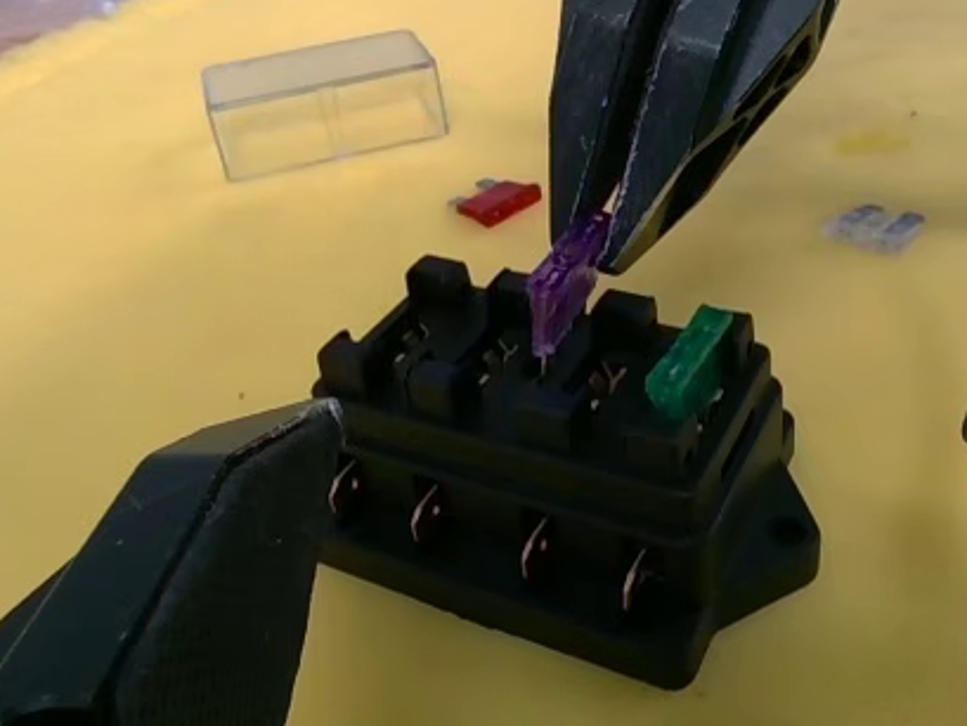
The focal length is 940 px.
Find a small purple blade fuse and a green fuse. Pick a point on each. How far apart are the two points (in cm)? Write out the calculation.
Small purple blade fuse: at (563, 294), depth ≈ 13.3 cm
Green fuse: at (686, 363), depth ≈ 12.4 cm
Difference across the image ≈ 1.9 cm
Depth difference = 13.3 - 12.4 = 0.9 cm
Straight-line distance = √(difference across the image² + depth difference²) = √(1.9² + 0.9²) = 2.1 cm
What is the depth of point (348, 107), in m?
0.285
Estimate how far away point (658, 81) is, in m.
0.122
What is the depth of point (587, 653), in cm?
12.5
